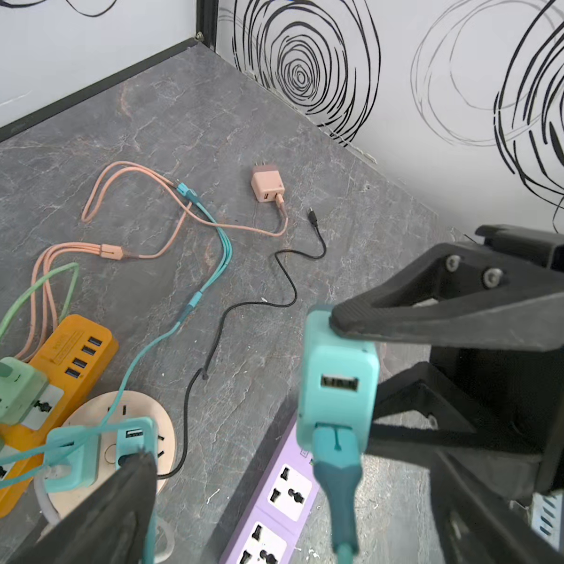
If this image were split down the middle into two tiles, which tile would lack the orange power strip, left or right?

right

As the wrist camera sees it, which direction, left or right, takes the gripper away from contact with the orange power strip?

right

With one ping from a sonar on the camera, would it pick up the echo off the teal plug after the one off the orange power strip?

no

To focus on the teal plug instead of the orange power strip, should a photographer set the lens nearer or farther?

nearer

